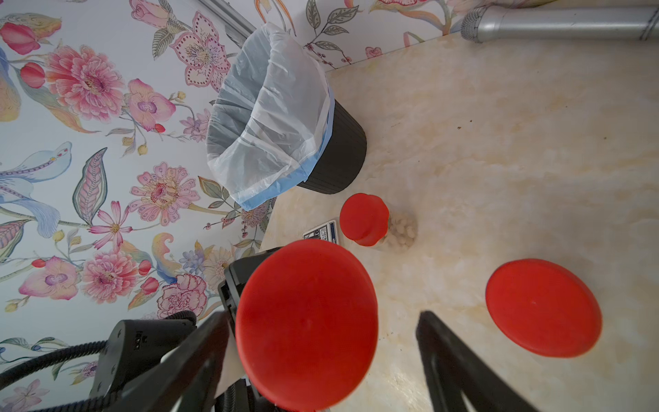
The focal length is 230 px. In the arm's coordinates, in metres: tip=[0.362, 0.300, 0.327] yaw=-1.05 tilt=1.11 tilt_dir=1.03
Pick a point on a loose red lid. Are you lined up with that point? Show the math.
Loose red lid: pixel (542, 307)
Where the gripper would land if lowered vertically: (323, 328)
Error right in the picture ≈ 0.062 m
Error up in the picture ≈ 0.011 m
Picture right, in the arm's axes = (cos(yaw), sin(yaw)) = (cos(-1.05), sin(-1.05)) = (0.498, -0.867)
Picture up, in the arm's axes = (-sin(yaw), cos(yaw)) = (0.867, 0.498)
Move = error right × picture right + error up × picture up = 0.062 × (0.498, -0.867) + 0.011 × (0.867, 0.498) = (0.040, -0.048) m
New position = tip + move = (0.362, 0.300) + (0.040, -0.048) = (0.402, 0.252) m
Length of the move = √(0.040² + (-0.048)²) = 0.062 m
Lined up (within 0.02 m)? 0.062 ≥ 0.02, so no
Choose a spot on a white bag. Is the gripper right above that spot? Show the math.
White bag: pixel (270, 114)
Where the gripper would land if lowered vertically: (323, 328)
Error right in the picture ≈ -0.150 m
Error up in the picture ≈ 0.239 m
Picture right, in the arm's axes = (cos(yaw), sin(yaw)) = (cos(-1.05), sin(-1.05)) = (0.498, -0.867)
Picture up, in the arm's axes = (-sin(yaw), cos(yaw)) = (0.867, 0.498)
Move = error right × picture right + error up × picture up = -0.150 × (0.498, -0.867) + 0.239 × (0.867, 0.498) = (0.133, 0.249) m
New position = tip + move = (0.362, 0.300) + (0.133, 0.249) = (0.495, 0.549) m
Length of the move = √(0.133² + 0.249²) = 0.282 m
Lined up (within 0.02 m)? 0.282 ≥ 0.02, so no
